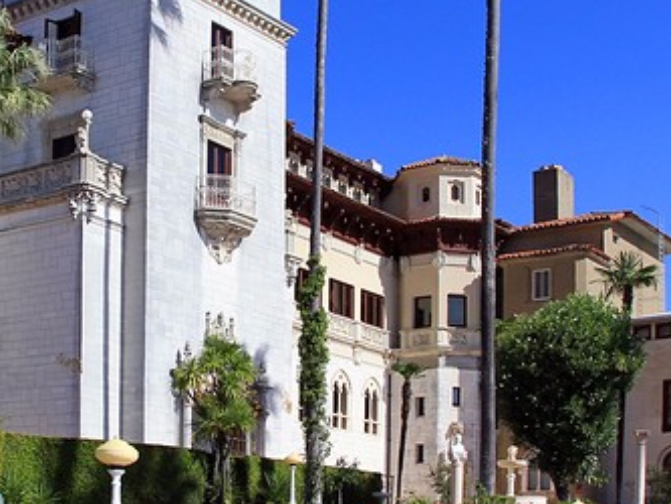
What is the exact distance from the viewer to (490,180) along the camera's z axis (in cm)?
3903

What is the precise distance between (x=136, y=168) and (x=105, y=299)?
12.1 ft

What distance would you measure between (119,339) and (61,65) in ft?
27.3

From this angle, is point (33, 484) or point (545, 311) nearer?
point (33, 484)

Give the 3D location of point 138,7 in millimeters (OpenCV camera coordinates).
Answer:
(-5507, -6823, 42539)

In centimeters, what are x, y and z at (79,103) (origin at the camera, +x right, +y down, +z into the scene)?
(-729, -421, 4353)

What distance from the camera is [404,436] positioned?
2326 inches

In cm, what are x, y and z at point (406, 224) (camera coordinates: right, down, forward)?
(282, -111, 6237)

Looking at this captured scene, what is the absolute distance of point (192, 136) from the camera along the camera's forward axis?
4320 centimetres

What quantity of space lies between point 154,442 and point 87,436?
5.77ft

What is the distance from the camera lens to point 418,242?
6302cm

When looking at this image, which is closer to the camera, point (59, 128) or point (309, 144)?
point (59, 128)

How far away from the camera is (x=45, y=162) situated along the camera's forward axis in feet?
140

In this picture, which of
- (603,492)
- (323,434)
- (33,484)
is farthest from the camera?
(603,492)

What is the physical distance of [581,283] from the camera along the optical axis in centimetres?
6410

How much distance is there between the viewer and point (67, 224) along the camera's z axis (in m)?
40.8

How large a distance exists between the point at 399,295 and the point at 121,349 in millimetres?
23458

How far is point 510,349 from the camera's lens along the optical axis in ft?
173

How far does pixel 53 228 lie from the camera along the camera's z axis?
41223 mm

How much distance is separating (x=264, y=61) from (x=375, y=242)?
55.5 feet

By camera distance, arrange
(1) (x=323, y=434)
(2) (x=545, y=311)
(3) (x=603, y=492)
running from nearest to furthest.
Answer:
(1) (x=323, y=434), (2) (x=545, y=311), (3) (x=603, y=492)

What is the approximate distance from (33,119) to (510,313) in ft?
91.9

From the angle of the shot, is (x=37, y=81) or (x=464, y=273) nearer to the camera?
(x=37, y=81)
